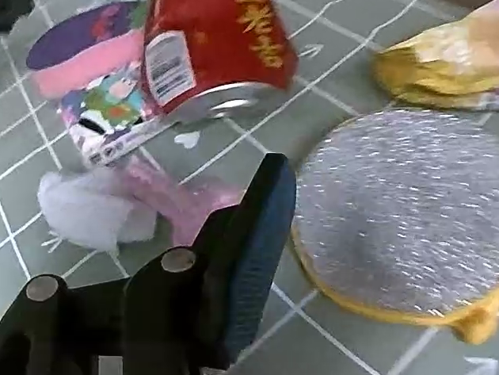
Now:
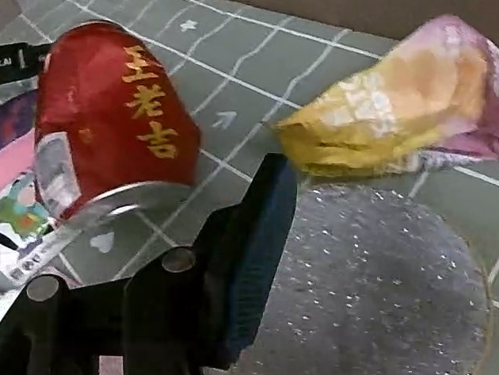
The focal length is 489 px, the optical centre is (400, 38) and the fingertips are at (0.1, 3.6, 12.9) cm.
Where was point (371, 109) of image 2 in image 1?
[453, 54]
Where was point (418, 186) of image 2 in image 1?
[485, 119]
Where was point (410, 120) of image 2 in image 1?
[483, 67]
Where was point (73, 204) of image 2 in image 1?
[184, 93]
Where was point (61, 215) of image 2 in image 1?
[166, 103]
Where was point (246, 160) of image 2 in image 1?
[334, 85]
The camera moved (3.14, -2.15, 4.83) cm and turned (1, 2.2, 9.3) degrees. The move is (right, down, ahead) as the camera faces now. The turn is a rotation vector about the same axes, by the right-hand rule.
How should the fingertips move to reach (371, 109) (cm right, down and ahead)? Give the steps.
In image 1: (453, 54)
Lens distortion: small
Without the rotation = (453, 54) rotated by (-1, -2.2, -9.3) degrees = (437, 55)
Shift in x = 437 - 371 = 66 px
Pixels from centre = 437 - 400 = 37 px
Depth = (focal length · move right - pixels from centre · move ahead) / shift = (489 · 3.14 - 37 · 4.83) / 66 = (1535.46 - 178.71) / 66 = 1356.75 / 66 = 20.6 cm
Right of the camera = (x - centre x) · depth / focal length = (371 - 400) · 20.6 / 489 = -1.2 cm
Down from the camera = (y - centre y) · depth / focal length = (109 - 38) · 20.6 / 489 = 3.0 cm
From the fingertips = (right, down, depth) - fingertips = (-1.2, 3.0, 20.6) - (0.1, 3.6, 12.9) = (-1.3, -0.6, 7.7) cm
Between the fingers? no
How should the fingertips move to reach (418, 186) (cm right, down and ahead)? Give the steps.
In image 1: (485, 119)
Lens distortion: small
Without the rotation = (485, 119) rotated by (-1, -2.2, -9.3) degrees = (479, 114)
Shift in y = 114 - 186 = -72 px
Pixels from centre = 114 - 38 = 76 px
Depth = (focal length · move down - pixels from centre · move ahead) / shift = (489 · (-2.15) - 76 · 4.83) / (-72) = (-1051.35 - 367.08) / (-72) = -1418.43 / (-72) = 19.7 cm
Right of the camera ≈ 0.8 cm
Down from the camera ≈ 6.2 cm
From the fingertips = (right, down, depth) - fingertips = (0.8, 6.2, 19.7) - (0.1, 3.6, 12.9) = (0.7, 2.6, 6.8) cm
Between the fingers? no
